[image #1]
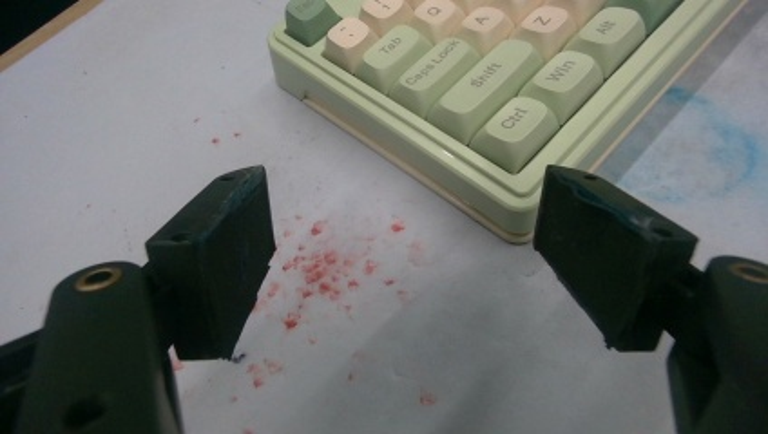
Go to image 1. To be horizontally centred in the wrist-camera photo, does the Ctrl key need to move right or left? left
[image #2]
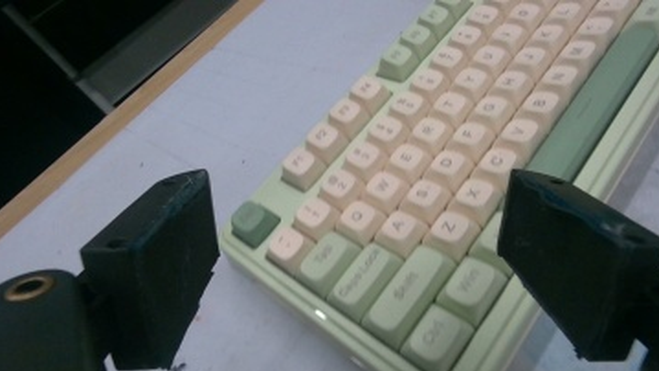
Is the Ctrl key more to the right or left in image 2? right
